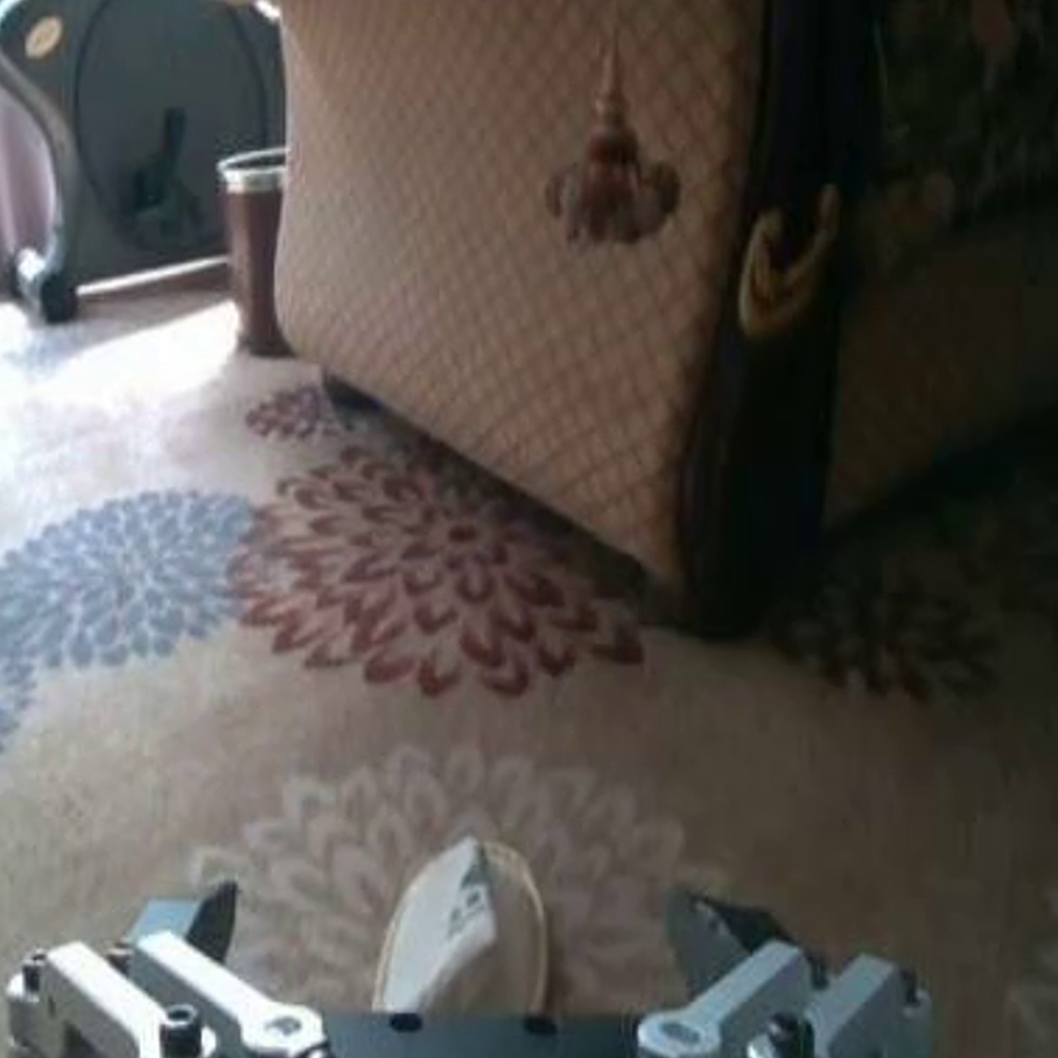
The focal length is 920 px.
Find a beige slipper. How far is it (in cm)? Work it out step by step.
Position in the image: (466, 950)
Opposite edges: (390, 925), (547, 925)
Span in the image = 547 - 390 = 157 px
Physical span ≈ 10.4 cm
Depth = focal length · physical span / span in the image = 920 · 10.4 / 157 = 60.9 cm
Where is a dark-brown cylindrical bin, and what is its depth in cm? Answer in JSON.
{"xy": [256, 177], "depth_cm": 158.2}
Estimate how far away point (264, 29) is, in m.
2.22
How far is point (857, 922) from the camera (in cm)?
61.7
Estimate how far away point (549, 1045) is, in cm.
13.0
